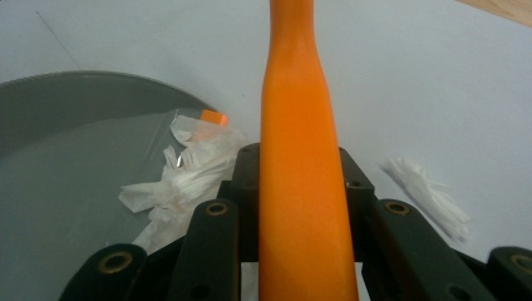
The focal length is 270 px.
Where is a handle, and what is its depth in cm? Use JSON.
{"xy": [297, 156], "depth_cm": 7.9}
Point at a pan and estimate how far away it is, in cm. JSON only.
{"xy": [64, 164], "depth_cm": 16.9}
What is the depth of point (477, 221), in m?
0.14
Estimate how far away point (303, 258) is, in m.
0.06
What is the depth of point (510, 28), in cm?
23.0
